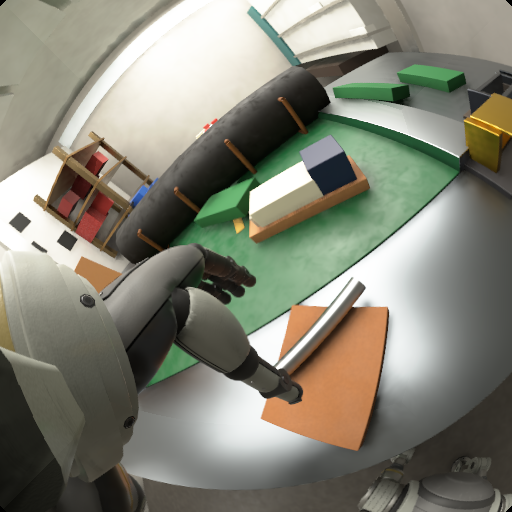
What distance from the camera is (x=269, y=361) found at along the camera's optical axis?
13.78 inches

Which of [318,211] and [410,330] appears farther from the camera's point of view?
[318,211]

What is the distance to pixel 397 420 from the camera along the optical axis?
6.95 inches

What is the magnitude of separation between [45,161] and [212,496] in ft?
12.24

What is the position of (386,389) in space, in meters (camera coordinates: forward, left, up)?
(0.212, -0.174, -0.178)

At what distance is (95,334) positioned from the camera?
0.03 m

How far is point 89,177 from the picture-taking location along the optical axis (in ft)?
4.64

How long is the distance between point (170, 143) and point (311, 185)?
2.94 m

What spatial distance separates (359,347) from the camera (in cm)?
24.8

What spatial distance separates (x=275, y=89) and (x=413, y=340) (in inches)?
32.86

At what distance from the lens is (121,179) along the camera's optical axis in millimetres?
2698

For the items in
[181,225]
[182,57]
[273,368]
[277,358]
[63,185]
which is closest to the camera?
[273,368]

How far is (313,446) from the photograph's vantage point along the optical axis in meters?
0.22

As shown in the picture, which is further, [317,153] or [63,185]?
[63,185]

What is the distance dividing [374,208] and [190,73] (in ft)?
9.95

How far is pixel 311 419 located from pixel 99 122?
141.05 inches

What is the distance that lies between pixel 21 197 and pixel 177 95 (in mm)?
2258

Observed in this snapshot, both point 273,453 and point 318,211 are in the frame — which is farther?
point 318,211

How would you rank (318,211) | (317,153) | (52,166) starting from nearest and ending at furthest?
(317,153)
(318,211)
(52,166)

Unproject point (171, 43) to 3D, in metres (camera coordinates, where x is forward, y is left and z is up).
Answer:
(1.650, 1.089, 2.738)

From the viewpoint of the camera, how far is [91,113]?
191.2 centimetres

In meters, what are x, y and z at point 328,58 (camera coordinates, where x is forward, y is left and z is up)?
(1.841, -0.937, 2.552)

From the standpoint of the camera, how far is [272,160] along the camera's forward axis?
0.74m
